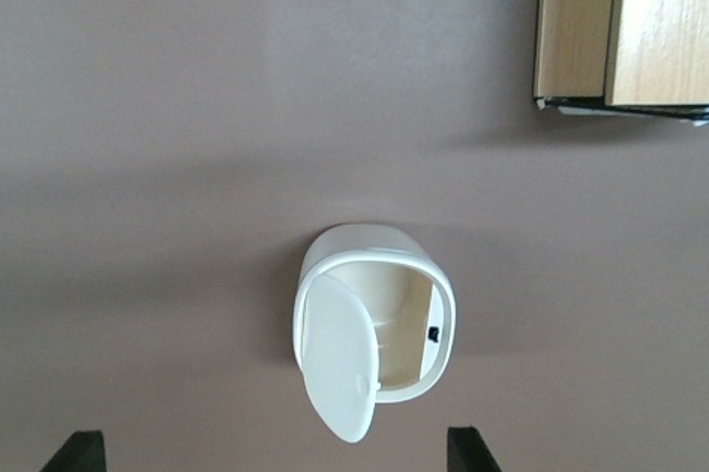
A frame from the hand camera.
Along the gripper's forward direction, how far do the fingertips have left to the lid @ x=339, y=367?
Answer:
Approx. 274 mm
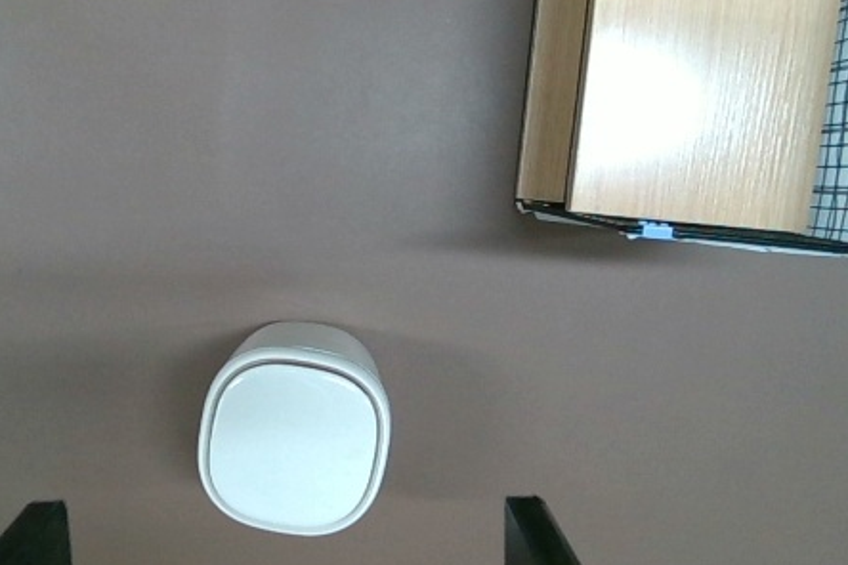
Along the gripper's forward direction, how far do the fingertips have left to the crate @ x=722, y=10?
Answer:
Approx. 333 mm
